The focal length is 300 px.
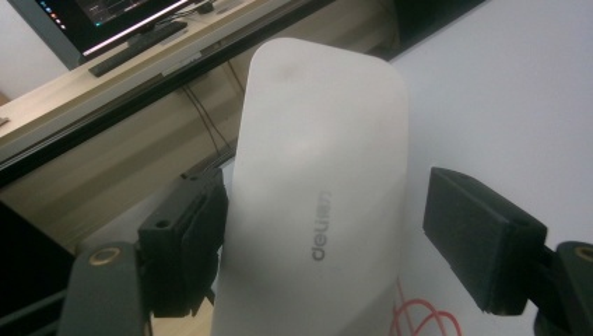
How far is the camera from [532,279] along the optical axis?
0.07m

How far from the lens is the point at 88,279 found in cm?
5.7

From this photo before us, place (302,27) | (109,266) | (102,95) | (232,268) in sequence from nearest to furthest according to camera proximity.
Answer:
(109,266)
(232,268)
(102,95)
(302,27)

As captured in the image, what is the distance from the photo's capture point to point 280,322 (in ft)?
0.28

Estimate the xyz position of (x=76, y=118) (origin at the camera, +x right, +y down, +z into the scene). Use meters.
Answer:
(-0.795, -0.178, 1.090)

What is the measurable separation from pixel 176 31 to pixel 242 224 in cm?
147.3

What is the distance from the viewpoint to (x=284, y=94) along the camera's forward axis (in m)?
0.09

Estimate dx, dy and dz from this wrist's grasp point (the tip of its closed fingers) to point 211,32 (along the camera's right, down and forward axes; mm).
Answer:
(-347, -549, 1105)

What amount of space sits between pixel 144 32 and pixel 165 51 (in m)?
0.37

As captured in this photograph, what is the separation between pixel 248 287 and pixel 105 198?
1.46 meters

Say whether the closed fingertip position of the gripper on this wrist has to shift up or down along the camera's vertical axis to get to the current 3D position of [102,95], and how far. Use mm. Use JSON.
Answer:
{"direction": "up", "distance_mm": 269}

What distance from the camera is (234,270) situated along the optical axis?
0.09 m

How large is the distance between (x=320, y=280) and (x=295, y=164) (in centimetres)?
3.4

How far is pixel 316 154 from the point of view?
0.09 meters

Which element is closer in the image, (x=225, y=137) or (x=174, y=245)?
(x=174, y=245)

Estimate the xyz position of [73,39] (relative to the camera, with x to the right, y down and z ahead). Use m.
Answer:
(-0.989, -0.569, 1.339)

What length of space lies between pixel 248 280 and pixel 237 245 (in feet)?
0.03

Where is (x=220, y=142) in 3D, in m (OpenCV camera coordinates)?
(-0.363, -0.122, 1.469)

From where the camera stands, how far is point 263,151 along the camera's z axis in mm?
89

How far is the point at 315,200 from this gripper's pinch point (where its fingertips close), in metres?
0.02

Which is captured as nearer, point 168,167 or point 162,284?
point 162,284

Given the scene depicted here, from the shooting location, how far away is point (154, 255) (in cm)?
6.7

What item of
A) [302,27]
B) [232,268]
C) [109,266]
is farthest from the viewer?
[302,27]

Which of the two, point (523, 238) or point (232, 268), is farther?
point (232, 268)

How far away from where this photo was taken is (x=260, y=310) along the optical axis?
8.6 centimetres

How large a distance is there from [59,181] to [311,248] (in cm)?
143.1

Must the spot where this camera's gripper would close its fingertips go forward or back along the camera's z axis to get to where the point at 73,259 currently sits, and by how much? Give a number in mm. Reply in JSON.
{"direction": "forward", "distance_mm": 906}
